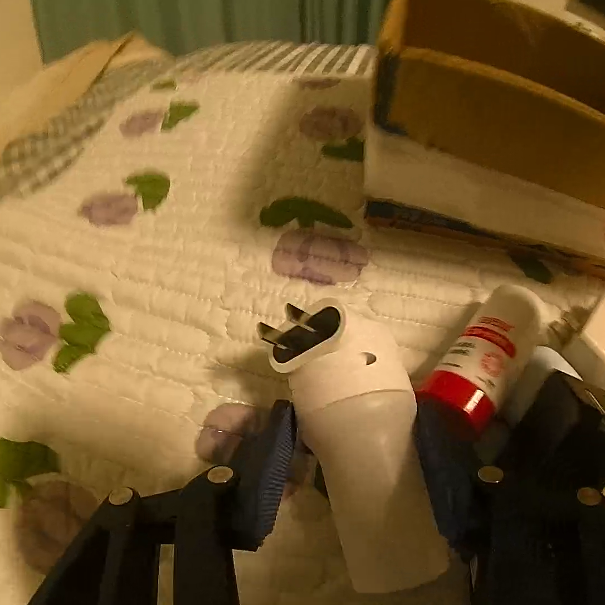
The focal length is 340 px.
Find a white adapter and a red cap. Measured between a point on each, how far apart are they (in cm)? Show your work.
White adapter: pixel (349, 380), depth ≈ 10.5 cm
Red cap: pixel (445, 385), depth ≈ 13.6 cm
Gap across the image ≈ 4.0 cm
Depth gap = 13.6 − 10.5 = 3.1 cm
Straight-line distance = √(gap across the image² + depth gap²) = √(4.0² + 3.1²) = 5.1 cm
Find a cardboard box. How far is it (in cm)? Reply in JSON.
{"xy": [513, 129], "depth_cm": 11.2}
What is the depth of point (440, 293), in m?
0.183
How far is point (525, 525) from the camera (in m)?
0.058
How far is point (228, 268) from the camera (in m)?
0.168
